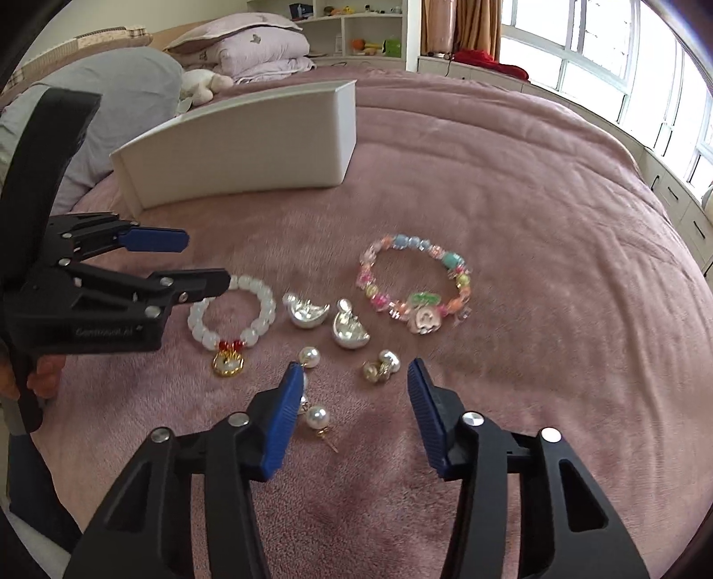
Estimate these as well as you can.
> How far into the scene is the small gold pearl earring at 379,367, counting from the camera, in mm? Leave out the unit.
142
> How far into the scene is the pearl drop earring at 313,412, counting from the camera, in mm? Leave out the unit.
118
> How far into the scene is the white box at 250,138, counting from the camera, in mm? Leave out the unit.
211
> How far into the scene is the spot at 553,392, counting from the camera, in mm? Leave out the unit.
124
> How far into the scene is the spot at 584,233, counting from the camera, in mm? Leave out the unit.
211
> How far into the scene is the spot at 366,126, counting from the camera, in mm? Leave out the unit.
384
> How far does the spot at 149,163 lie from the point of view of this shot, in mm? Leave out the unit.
222
